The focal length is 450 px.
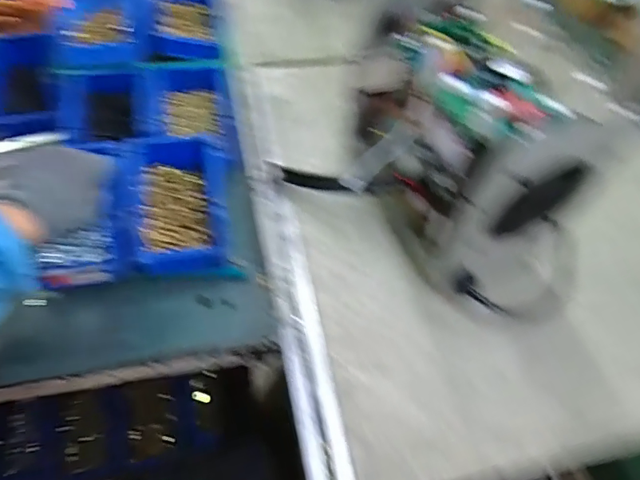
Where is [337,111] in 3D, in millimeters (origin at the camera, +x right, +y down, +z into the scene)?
(28, -198, 695)

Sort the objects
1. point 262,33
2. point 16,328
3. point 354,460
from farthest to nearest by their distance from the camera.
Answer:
point 262,33 → point 16,328 → point 354,460

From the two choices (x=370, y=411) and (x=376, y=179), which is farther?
(x=376, y=179)

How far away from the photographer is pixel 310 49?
3.068 feet

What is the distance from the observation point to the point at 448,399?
471 millimetres

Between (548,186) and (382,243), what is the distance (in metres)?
0.224

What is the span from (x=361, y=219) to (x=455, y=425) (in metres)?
0.273

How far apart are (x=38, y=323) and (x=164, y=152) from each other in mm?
237

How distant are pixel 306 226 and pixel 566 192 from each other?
305 millimetres

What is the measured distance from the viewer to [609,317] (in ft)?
1.676

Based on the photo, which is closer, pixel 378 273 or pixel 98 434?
pixel 378 273

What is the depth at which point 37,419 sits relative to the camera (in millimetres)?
764

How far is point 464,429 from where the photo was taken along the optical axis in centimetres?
44.9

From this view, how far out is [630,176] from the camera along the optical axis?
64.2cm

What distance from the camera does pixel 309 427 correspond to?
0.436 m

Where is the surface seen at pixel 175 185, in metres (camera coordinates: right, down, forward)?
(-0.180, -0.068, 0.563)

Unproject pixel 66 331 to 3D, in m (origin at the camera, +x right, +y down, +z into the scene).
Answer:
(-0.268, 0.097, 0.479)

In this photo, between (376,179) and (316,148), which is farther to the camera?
(316,148)

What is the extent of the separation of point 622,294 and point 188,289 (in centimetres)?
50.1

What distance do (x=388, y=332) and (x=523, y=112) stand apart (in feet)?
0.881

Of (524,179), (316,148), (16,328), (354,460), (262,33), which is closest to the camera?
(524,179)

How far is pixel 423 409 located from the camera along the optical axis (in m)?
0.463

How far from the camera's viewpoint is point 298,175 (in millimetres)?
622
